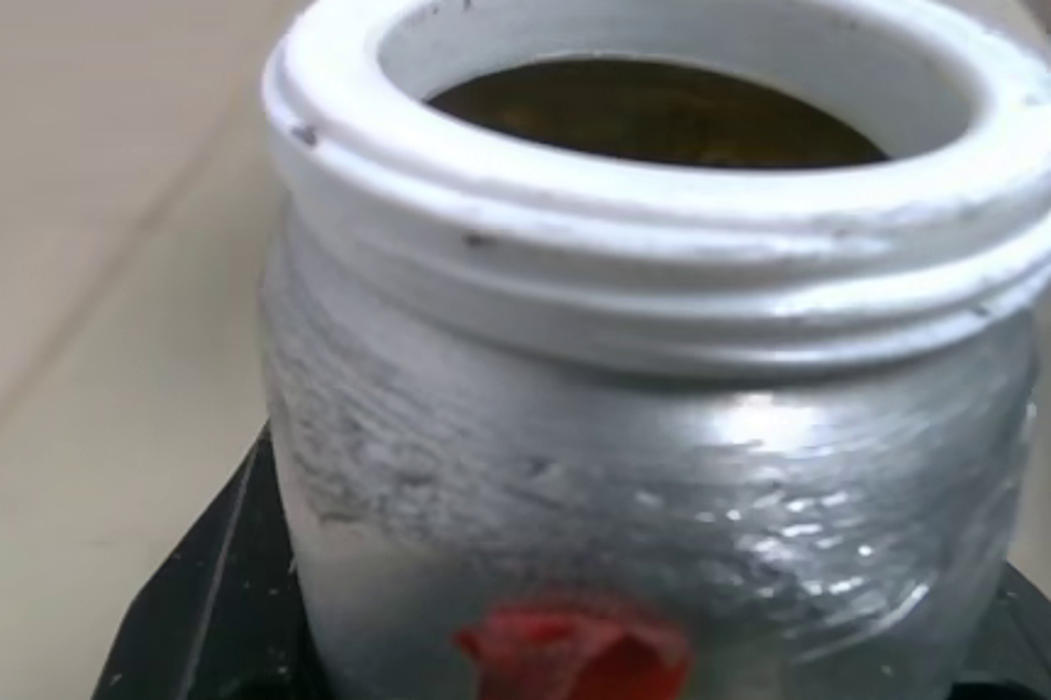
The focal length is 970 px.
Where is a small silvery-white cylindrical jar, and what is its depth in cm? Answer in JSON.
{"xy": [820, 437], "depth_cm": 5.4}
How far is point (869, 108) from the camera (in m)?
0.064
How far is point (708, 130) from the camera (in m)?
0.070
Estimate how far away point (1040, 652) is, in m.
0.064
